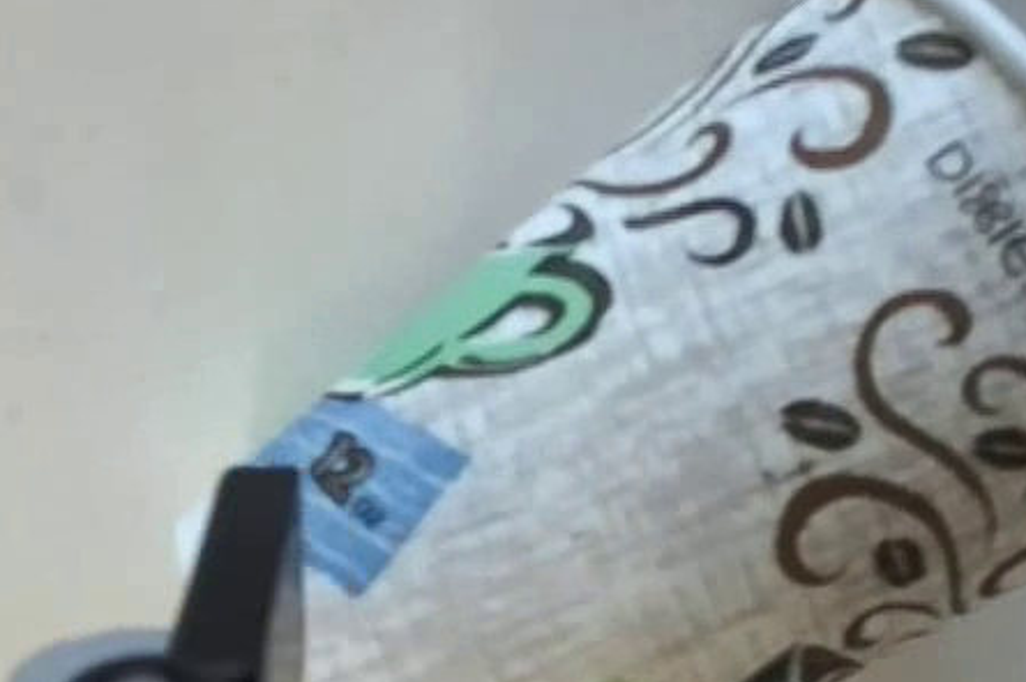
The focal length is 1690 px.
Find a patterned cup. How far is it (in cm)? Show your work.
Location: (826, 372)
Endpoints: (581, 177), (838, 678)
Size in the image = √((838 − 581)² + (678 − 177)²) = 563 px
Actual size ≈ 6.9 cm
Distance from the camera = focal length × actual size / size in the image = 1690 × 6.9 / 563 = 20.7 cm
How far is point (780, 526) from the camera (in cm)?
19.6
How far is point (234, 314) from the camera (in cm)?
24.7
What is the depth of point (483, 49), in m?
0.25
